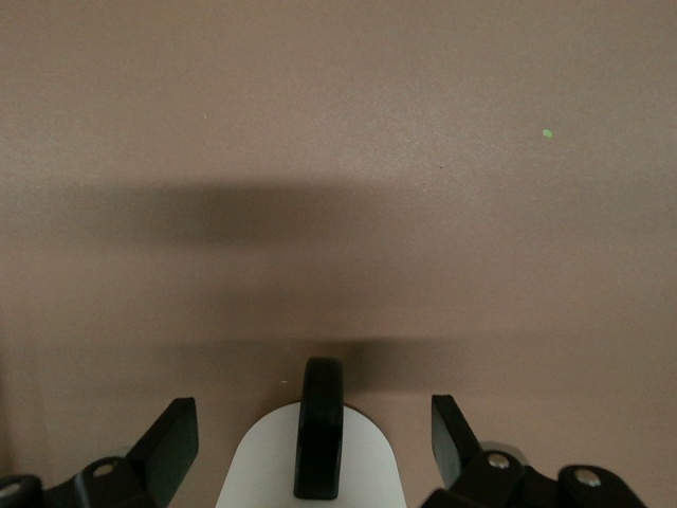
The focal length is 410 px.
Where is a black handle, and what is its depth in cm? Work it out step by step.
Location: (321, 423)
Opposite edges: (298, 427), (342, 430)
Span in the image = sqrt((342 - 298)^2 + (430 - 427)^2) = 44 px
Real span: about 1.6 cm
Depth = focal length * real span / span in the image = 410 * 1.6 / 44 = 14.9 cm
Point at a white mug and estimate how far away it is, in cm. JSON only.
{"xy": [312, 460], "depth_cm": 14.6}
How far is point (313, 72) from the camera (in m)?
0.19
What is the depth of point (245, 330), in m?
0.21
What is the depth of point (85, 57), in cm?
18.6
